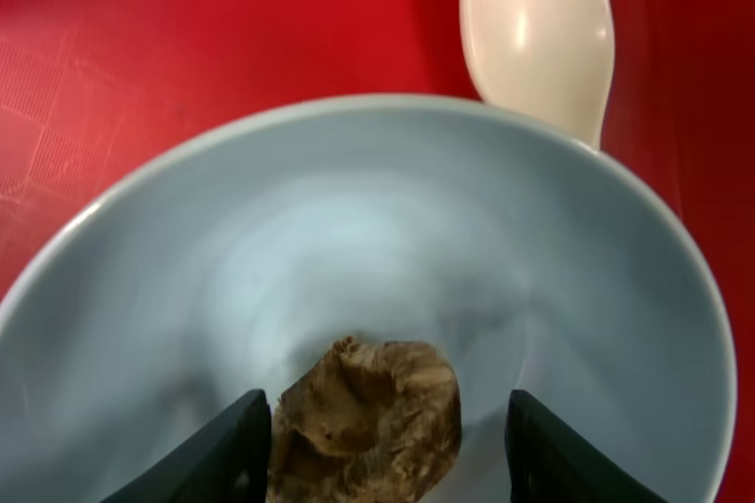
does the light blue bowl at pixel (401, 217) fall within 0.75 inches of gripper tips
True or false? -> False.
